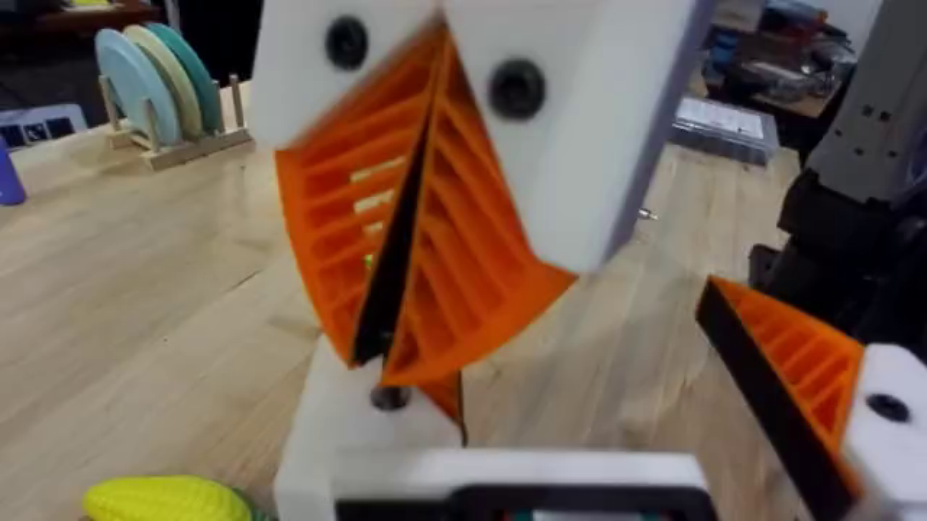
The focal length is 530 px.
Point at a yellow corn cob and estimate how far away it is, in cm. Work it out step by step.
Position in the image: (155, 498)
Opposite edges: (84, 498), (242, 498)
Apparent span = 242 − 84 = 158 px
Actual span ≈ 7.4 cm
Distance from the camera = focal length × actual span ÷ apparent span = 530 × 7.4 ÷ 158 = 24.8 cm
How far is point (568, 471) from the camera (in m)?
0.100
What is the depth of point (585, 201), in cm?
10.6
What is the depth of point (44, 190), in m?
0.480
